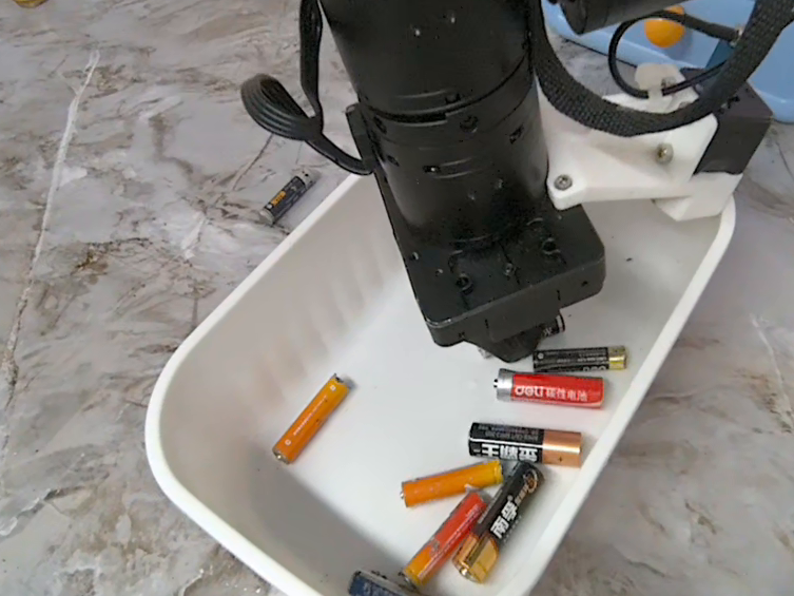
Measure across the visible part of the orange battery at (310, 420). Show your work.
Physical size ≈ 4.4 cm
Endpoints: (279, 459), (344, 379)
Size in pixels = sqrt((344 - 279)^2 + (459 - 379)^2) = 103 px
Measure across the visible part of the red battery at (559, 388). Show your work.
Physical size ≈ 5.0 cm
Endpoints: (494, 384), (604, 392)
Size in pixels = sqrt((604 - 494)^2 + (392 - 384)^2) = 110 px
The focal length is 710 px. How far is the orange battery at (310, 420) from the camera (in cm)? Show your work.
Depth = focal length * physical size / size in pixels = 710 * 4.4 / 103 = 30.3 cm
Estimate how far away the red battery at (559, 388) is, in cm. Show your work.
Depth = focal length * physical size / size in pixels = 710 * 5.0 / 110 = 32.3 cm
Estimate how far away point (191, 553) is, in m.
0.302
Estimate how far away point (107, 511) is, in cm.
31.7
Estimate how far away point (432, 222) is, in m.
0.240
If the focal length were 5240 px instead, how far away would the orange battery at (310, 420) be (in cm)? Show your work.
Depth = focal length * physical size / size in pixels = 5240 * 4.4 / 103 = 223.8 cm
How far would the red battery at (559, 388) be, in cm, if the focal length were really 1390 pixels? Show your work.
Depth = focal length * physical size / size in pixels = 1390 * 5.0 / 110 = 63.2 cm
